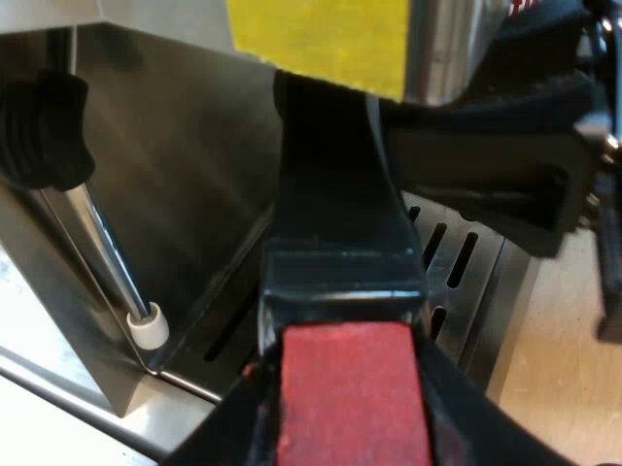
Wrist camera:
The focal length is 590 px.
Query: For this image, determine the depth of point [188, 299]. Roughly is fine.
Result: 252 mm
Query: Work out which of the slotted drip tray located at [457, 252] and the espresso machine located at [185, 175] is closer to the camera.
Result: The espresso machine
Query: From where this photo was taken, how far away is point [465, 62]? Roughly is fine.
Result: 76 mm
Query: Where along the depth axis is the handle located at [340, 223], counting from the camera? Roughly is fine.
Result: 100 mm
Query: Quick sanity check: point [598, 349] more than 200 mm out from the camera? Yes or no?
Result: Yes
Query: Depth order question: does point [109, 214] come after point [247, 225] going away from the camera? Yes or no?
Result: No
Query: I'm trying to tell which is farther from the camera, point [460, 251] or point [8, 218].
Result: Point [460, 251]
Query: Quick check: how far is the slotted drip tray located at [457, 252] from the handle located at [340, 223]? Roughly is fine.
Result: 192 mm
